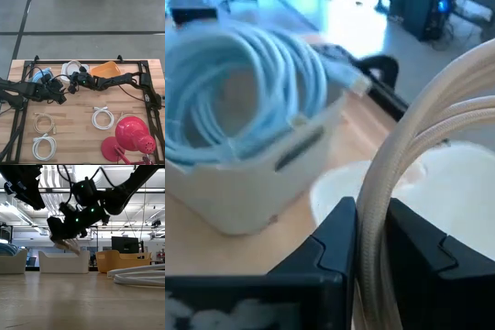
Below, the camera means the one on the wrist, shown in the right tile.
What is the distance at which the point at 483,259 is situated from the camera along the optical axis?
0.207ft

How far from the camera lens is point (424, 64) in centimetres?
266.9

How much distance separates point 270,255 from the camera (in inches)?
8.82

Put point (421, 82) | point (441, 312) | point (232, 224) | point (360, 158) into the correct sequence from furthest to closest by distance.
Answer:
point (421, 82)
point (360, 158)
point (232, 224)
point (441, 312)

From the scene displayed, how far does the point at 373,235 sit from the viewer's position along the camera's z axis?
0.278 feet

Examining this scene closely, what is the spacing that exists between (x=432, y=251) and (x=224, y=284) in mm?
49

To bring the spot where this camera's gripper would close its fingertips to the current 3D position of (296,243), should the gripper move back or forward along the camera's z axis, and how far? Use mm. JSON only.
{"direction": "forward", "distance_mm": 125}

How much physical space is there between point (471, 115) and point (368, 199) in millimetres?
59

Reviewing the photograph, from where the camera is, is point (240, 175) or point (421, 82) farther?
point (421, 82)

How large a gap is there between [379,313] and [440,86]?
69mm

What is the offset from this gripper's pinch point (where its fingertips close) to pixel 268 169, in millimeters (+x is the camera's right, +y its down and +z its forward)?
(-57, -15, 90)

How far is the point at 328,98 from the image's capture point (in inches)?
9.95

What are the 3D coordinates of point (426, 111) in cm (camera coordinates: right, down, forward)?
(3.0, -1.6, 9.0)

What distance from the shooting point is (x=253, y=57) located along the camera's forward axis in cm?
23.4

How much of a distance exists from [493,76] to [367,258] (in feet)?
0.24

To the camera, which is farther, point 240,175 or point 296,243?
point 296,243

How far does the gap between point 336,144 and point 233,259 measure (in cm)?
16.0

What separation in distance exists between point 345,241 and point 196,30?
0.25 meters

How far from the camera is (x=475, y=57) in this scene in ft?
0.29

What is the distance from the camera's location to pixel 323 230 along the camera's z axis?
7.8cm

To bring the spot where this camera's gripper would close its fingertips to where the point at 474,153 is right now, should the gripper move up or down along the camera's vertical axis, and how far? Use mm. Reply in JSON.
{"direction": "up", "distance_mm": 27}

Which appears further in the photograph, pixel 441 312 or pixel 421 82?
pixel 421 82

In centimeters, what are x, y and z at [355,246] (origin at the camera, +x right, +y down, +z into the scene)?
(0.7, 2.2, 8.0)

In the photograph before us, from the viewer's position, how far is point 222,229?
0.753 ft

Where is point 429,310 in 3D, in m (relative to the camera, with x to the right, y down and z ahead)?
(0.022, 0.032, 0.065)

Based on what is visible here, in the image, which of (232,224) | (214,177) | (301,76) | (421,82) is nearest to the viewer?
(214,177)

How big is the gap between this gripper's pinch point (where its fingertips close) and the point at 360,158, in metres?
0.21
